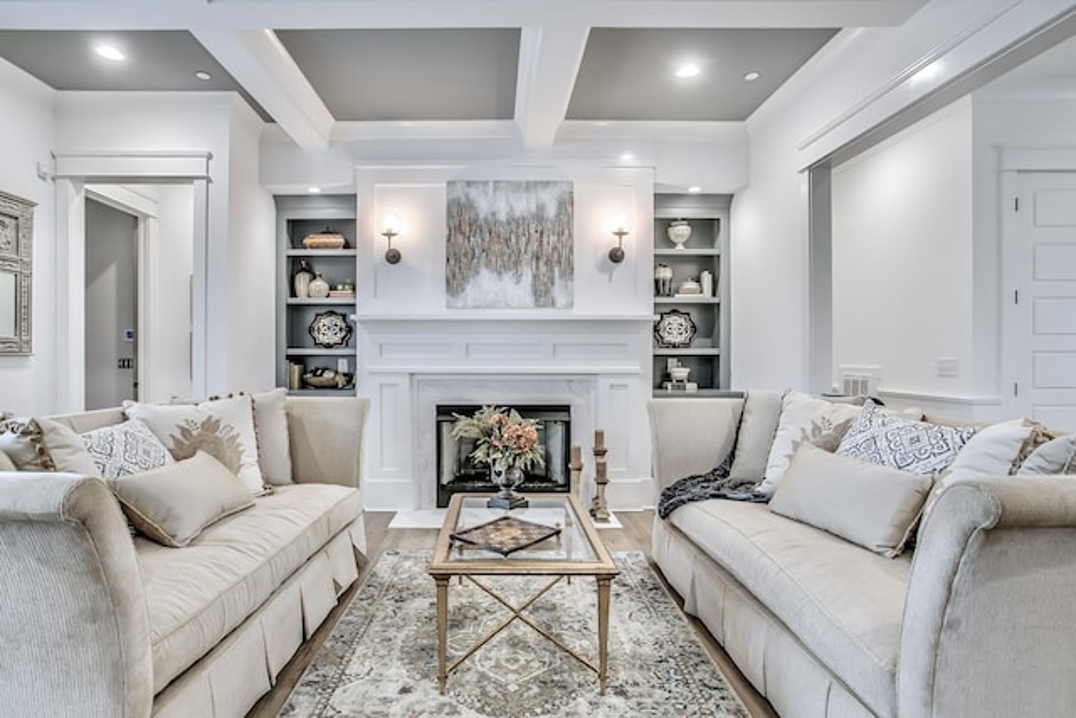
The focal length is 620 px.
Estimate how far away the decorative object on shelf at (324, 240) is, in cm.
495.3
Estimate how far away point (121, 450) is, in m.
2.195
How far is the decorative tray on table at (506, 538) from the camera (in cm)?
229.9
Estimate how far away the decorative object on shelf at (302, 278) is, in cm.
502.7
